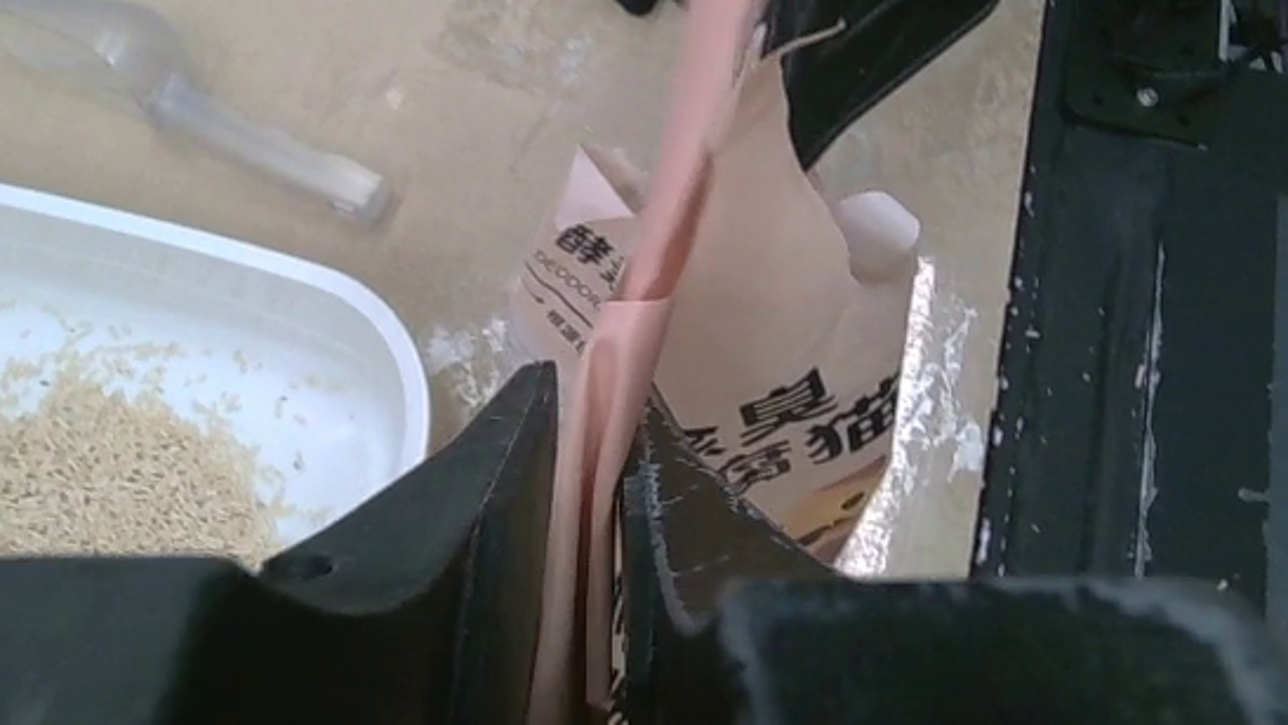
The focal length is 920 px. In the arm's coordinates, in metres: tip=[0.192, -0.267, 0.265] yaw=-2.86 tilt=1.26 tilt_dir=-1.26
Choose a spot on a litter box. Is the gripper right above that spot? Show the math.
Litter box: at (262, 344)
Going straight down, the gripper lands at: (649, 552)
Gap right in the image ≈ -0.168 m
Gap up in the image ≈ 0.086 m
Image right, in the arm's axes = (cos(yaw), sin(yaw)) = (cos(-2.86), sin(-2.86)) = (-0.961, -0.278)
Image up, in the arm's axes = (-sin(yaw), cos(yaw)) = (0.278, -0.961)
Move = gap right × image right + gap up × image up = -0.168 × (-0.961, -0.278) + 0.086 × (0.278, -0.961) = (0.185, -0.036) m
Target = tip + move = (0.192, -0.267) + (0.185, -0.036) = (0.377, -0.303) m
Length of the move = √(0.185² + (-0.036)²) = 0.188 m
Lined up (within 0.02 m)? 0.188 ≥ 0.02, so no
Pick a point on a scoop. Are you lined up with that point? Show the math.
Scoop: at (90, 43)
Going straight down, the gripper lands at: (649, 552)
Gap right in the image ≈ -0.281 m
Gap up in the image ≈ 0.243 m
Image right, in the arm's axes = (cos(yaw), sin(yaw)) = (cos(-2.86), sin(-2.86)) = (-0.961, -0.278)
Image up, in the arm's axes = (-sin(yaw), cos(yaw)) = (0.278, -0.961)
Move = gap right × image right + gap up × image up = -0.281 × (-0.961, -0.278) + 0.243 × (0.278, -0.961) = (0.338, -0.155) m
Target = tip + move = (0.192, -0.267) + (0.338, -0.155) = (0.530, -0.422) m
Length of the move = √(0.338² + (-0.155)²) = 0.372 m
Lined up (within 0.02 m)? 0.372 ≥ 0.02, so no
